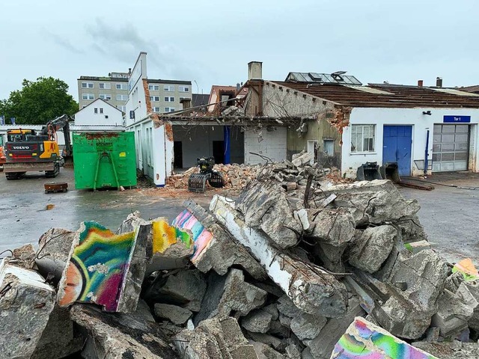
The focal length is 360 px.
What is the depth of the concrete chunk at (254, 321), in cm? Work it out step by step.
Opposite edges: (241, 321), (271, 321)
Physical size ~ 31.6 cm
Size in pixels = 271 - 241 = 30 px
Depth = focal length * physical size / size in pixels = 360 * 31.6 / 30 = 379.2 cm
